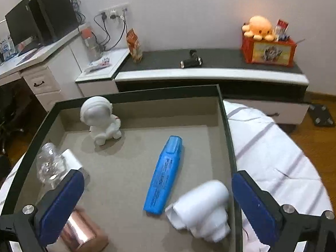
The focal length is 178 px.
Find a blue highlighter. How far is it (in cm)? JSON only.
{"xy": [164, 174], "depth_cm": 19.8}
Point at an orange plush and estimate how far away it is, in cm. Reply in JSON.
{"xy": [260, 27], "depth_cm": 74.3}
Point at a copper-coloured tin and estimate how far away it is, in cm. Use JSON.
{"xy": [82, 233], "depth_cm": 13.6}
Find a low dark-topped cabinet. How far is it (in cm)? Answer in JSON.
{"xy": [217, 63], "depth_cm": 96.0}
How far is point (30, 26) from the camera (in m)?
1.01
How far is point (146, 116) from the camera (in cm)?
27.8
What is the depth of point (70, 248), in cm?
12.5
